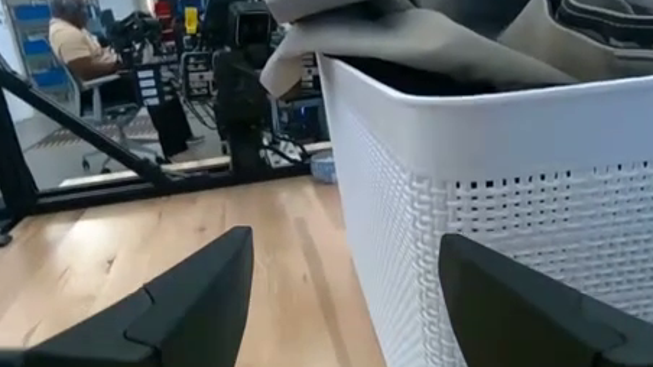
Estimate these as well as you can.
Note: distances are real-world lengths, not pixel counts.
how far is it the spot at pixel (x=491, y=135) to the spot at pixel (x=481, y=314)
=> Approx. 6.7 centimetres.
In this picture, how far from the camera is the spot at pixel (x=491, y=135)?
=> Approx. 13.8 centimetres.
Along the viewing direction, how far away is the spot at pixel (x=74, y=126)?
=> Approx. 69.7 centimetres.
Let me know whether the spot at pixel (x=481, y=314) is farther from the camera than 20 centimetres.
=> No.
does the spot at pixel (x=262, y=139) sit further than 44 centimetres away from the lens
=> Yes.
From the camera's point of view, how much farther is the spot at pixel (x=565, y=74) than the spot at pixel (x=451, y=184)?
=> Approx. 7.7 centimetres.
